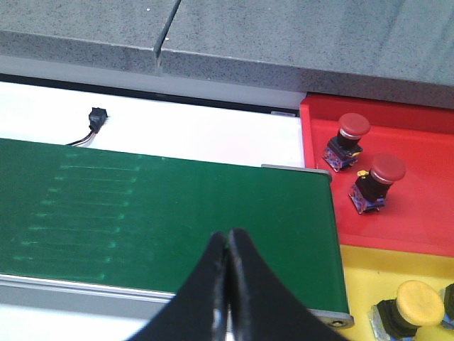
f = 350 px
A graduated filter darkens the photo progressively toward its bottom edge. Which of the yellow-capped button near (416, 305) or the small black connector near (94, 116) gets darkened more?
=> the yellow-capped button
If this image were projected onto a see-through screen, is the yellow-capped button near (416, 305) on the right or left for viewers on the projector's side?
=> right
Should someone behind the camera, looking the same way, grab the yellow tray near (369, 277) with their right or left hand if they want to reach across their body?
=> left
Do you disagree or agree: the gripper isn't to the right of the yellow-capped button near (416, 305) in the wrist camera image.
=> agree
